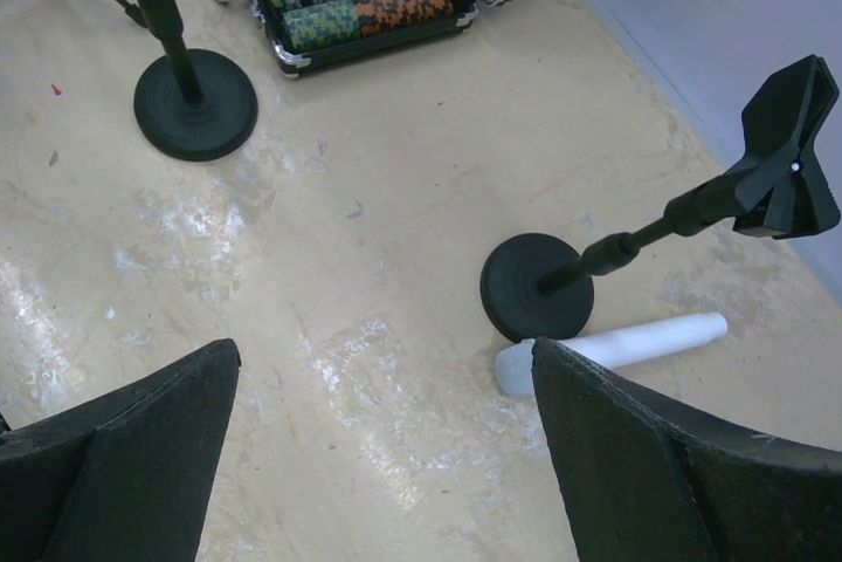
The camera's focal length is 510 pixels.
Prompt: my fingertips and the black round-based stand at (532,313), less than 0.16 metres apart?
Response: no

